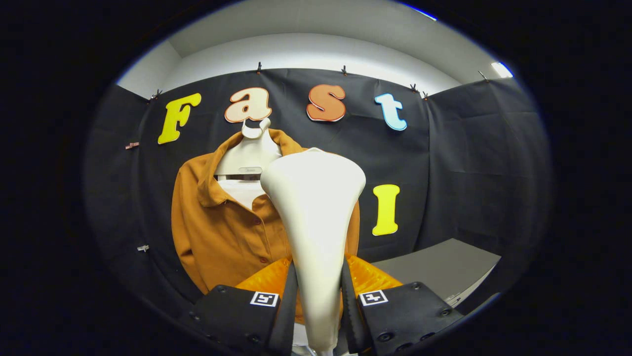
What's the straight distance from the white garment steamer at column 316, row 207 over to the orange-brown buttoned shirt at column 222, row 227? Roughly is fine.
approx. 255 mm

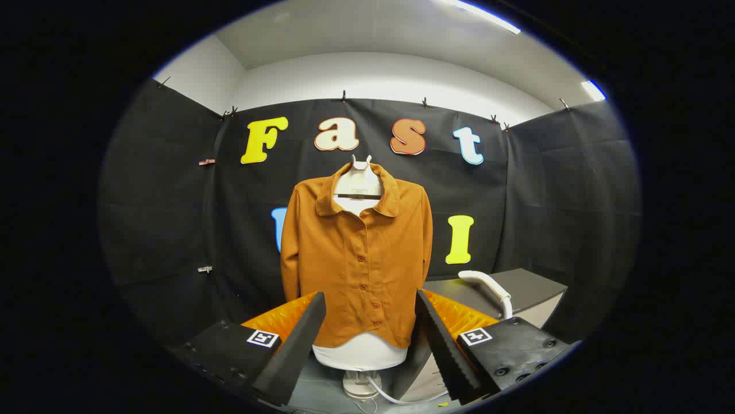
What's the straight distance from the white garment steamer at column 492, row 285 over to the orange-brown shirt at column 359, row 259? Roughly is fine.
approx. 419 mm

